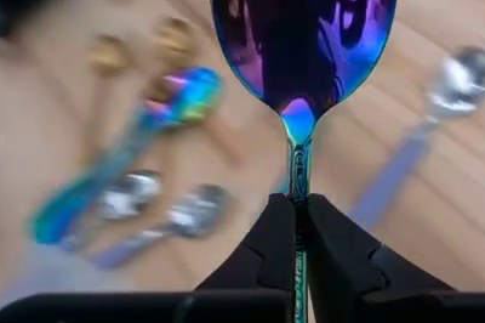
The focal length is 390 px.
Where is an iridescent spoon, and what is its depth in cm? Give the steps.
Position in the image: (187, 90)
Edges: (30, 230), (210, 71)
Span in the image = √((210 − 30)² + (230 − 71)²) = 240 px
Real span ≈ 20.4 cm
Distance = focal length × real span / span in the image = 390 × 20.4 / 240 = 33.1 cm
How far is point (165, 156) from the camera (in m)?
0.33
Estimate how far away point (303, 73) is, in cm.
9.7
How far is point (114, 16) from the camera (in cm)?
41.3
